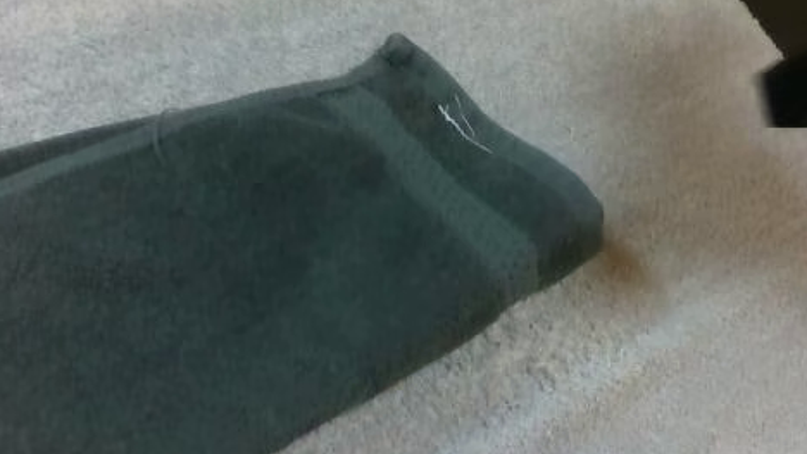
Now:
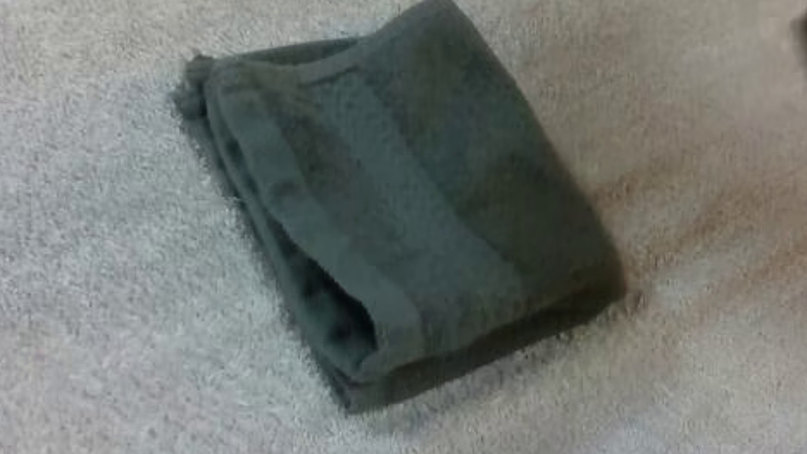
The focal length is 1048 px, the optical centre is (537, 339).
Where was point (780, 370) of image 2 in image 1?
[763, 409]
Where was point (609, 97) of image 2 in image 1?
[584, 153]
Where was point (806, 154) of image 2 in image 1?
[780, 197]
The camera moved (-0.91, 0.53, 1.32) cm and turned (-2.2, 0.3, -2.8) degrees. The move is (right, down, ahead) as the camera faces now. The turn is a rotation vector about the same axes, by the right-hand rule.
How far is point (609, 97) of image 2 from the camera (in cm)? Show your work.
In image 1: (584, 153)
Lens distortion: small
Without the rotation = (584, 153) rotated by (2.2, -0.3, 2.8) degrees = (589, 114)
Disparity in x = 589 - 609 = -20 px
Pixels from centre = 589 - 537 = 52 px
Depth = (focal length * move right - pixels from centre * move ahead) / disparity = (1048 * (-0.91) - 52 * 1.32) / (-20) = (-953.68 - 68.64) / (-20) = -1022.32 / (-20) = 51.1 cm
